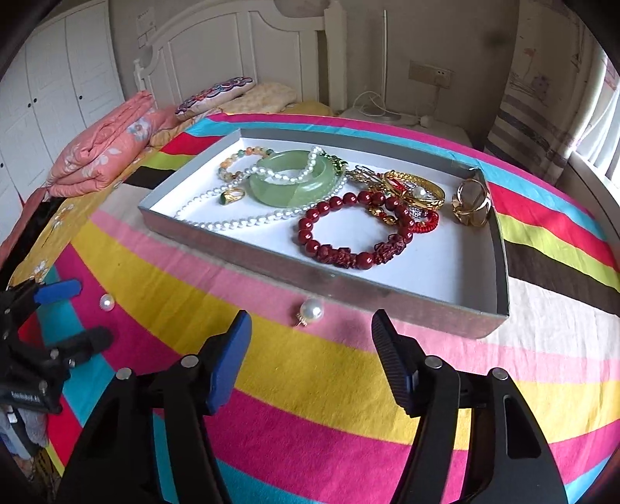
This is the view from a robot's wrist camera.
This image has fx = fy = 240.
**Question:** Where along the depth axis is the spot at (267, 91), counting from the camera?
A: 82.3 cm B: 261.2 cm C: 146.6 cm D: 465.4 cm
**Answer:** A

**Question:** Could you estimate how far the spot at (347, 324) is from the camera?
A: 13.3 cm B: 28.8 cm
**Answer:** A

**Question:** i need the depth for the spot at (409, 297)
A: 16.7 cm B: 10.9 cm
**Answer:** B

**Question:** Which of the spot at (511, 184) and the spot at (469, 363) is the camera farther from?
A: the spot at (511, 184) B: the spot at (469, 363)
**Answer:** A

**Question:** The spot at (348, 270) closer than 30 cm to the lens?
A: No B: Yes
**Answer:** B

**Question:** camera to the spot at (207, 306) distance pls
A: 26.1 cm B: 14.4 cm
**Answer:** B

